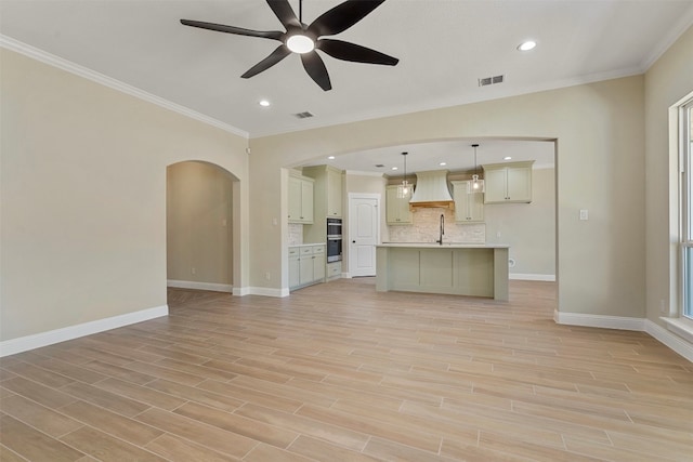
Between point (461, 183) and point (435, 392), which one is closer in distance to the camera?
point (435, 392)

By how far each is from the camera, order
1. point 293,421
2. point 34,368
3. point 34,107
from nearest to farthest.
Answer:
point 293,421 → point 34,368 → point 34,107

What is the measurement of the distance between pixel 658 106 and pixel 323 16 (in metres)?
3.55

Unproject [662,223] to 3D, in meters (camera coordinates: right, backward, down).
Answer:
(3.20, -3.10, -0.08)

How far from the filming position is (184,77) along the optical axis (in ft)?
11.8

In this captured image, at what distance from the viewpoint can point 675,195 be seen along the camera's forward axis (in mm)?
2965

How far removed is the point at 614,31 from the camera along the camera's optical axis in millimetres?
2785

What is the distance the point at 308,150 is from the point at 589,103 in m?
3.89

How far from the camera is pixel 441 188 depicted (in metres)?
7.96

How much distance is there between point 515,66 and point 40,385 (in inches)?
205

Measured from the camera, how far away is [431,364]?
8.60ft

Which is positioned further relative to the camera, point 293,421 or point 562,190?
point 562,190

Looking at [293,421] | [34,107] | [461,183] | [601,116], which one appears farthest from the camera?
[461,183]

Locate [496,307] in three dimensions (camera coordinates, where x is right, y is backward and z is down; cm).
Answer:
(226, -461, 116)

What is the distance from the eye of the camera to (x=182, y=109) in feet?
14.6

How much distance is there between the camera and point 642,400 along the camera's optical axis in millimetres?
2021

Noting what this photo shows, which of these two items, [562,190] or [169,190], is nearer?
[562,190]

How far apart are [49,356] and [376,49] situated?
14.0 ft

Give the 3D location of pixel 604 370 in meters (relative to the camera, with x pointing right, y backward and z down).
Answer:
(2.09, -2.47, 1.13)

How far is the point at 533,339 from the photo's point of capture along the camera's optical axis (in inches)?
127

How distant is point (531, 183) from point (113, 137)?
7.99 metres

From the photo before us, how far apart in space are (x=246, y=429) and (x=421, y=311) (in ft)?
10.3

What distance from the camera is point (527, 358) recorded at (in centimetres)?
272
